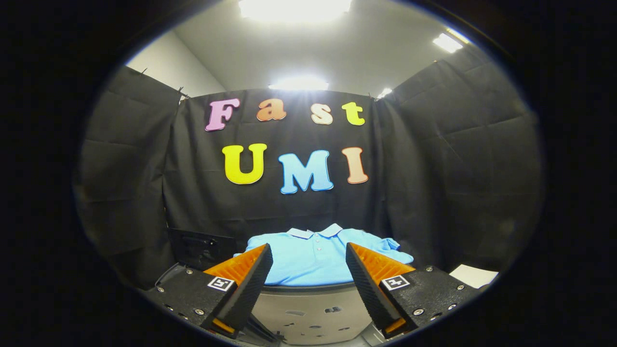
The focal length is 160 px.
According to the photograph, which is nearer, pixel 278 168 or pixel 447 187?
pixel 447 187

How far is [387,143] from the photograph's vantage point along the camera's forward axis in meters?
1.034

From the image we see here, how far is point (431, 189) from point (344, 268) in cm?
78.0

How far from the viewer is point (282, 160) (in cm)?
103.9

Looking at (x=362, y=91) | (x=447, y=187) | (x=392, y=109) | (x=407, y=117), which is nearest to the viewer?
(x=447, y=187)

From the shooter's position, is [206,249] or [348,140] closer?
[206,249]

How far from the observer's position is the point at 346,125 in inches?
44.23

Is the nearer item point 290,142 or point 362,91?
point 290,142

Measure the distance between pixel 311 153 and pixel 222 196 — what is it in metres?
0.688

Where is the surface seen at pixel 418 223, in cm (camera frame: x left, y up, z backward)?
(-63.4, -30.0, -76.6)

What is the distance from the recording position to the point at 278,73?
79.49 inches

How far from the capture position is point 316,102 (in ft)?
3.731

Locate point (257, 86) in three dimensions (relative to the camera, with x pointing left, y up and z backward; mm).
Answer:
(1019, 1975, -2289)

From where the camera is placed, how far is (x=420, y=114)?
30.40 inches

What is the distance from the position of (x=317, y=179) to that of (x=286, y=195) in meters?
0.242

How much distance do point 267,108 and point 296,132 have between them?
0.344m

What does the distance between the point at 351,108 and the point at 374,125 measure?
0.810ft

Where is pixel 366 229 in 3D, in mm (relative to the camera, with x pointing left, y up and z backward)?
(-374, -402, -1021)

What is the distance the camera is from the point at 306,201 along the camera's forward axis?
3.341 feet

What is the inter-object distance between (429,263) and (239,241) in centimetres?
125.4

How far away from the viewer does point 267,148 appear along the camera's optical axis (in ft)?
3.432

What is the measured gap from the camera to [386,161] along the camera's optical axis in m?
1.032

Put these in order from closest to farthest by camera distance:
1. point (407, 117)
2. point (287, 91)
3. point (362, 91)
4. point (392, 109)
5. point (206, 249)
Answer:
point (206, 249) → point (407, 117) → point (392, 109) → point (287, 91) → point (362, 91)
